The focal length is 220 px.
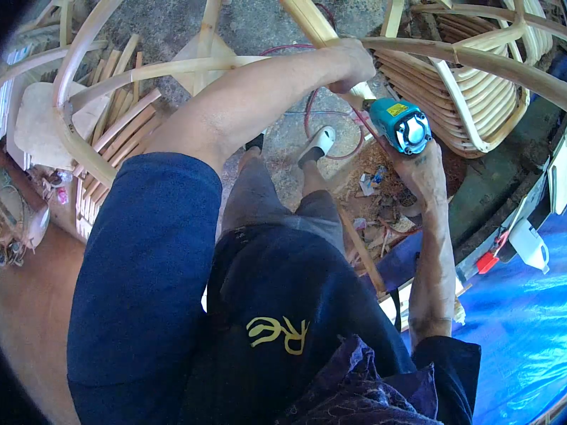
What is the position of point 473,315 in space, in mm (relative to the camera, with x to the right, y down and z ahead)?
(1295, 746, 948)

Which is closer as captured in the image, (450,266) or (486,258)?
(450,266)

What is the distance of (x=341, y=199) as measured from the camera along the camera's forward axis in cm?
140.1

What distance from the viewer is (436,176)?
257 mm

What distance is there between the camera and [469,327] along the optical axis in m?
0.949

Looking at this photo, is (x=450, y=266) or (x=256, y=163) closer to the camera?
(x=450, y=266)

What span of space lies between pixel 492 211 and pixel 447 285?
0.677 metres

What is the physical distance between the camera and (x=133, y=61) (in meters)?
0.664

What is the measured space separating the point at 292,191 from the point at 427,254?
1071 millimetres

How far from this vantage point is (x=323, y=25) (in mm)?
253

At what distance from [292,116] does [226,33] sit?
1.771ft

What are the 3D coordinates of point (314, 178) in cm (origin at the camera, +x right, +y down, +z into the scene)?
(13.5, -14.7, 92.8)

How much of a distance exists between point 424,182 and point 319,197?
569 mm

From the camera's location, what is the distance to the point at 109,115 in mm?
740

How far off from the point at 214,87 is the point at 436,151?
1.006 feet

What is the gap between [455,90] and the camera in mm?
487

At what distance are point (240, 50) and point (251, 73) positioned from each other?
868mm

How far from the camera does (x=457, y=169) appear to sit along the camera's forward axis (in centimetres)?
91.7

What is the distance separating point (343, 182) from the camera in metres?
1.321

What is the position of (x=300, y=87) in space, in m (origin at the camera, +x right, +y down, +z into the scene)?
(0.017, -0.144, 0.223)
